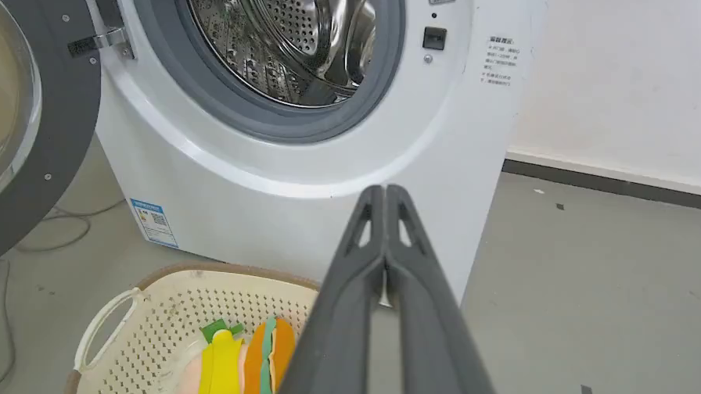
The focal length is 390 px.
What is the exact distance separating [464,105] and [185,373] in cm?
51.2

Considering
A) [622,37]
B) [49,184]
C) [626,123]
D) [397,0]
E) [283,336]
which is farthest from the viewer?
[626,123]

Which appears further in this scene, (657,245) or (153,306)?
(657,245)

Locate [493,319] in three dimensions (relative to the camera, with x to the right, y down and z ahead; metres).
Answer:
(0.254, 0.218, 0.678)

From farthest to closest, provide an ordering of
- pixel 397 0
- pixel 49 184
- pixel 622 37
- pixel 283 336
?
1. pixel 622 37
2. pixel 283 336
3. pixel 49 184
4. pixel 397 0

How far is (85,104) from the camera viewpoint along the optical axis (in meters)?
0.491

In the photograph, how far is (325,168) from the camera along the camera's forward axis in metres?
0.536

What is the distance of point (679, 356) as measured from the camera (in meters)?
0.609

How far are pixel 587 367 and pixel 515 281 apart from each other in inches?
7.41

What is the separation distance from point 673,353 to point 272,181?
0.727 m

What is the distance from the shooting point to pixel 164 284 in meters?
0.574

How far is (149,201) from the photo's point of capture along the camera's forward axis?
0.697 metres

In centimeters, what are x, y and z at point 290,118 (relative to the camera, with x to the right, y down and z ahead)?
(-8.2, -10.8, 52.8)

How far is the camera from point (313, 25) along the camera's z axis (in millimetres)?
807

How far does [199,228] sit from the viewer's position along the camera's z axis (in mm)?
698

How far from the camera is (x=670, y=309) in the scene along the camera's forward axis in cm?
67.7

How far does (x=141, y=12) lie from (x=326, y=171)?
305mm

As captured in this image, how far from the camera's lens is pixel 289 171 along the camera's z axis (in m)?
0.562

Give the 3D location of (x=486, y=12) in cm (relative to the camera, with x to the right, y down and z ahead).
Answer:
(12.3, -16.9, 33.2)

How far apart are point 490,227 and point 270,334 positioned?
21.10 inches

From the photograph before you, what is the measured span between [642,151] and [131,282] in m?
1.141

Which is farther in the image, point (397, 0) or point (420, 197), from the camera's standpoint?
point (420, 197)
